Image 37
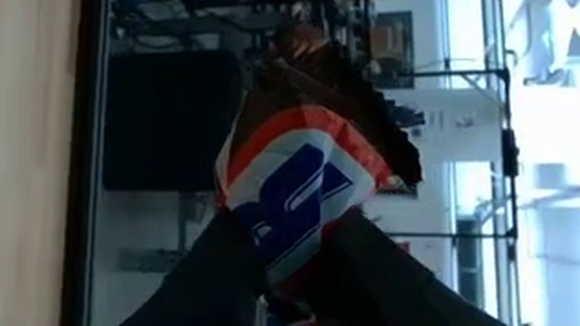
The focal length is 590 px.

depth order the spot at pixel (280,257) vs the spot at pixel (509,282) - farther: the spot at pixel (509,282)
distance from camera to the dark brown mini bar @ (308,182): 0.09m
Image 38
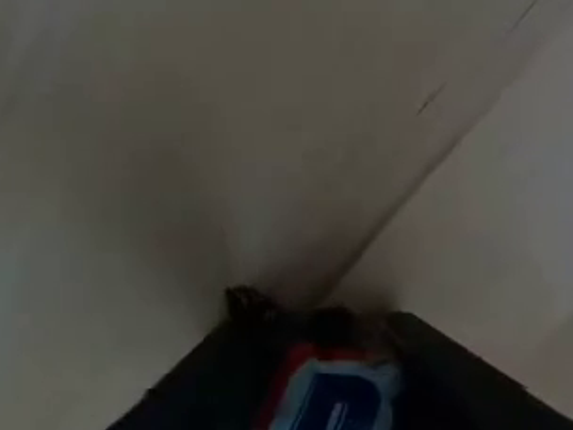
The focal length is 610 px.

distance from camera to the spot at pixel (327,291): 0.10m
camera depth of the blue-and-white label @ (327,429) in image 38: 0.09m
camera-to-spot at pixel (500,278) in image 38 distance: 0.11m
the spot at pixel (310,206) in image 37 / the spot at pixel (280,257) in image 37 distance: 0.01m
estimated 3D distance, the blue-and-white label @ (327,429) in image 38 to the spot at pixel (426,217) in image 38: 0.04m
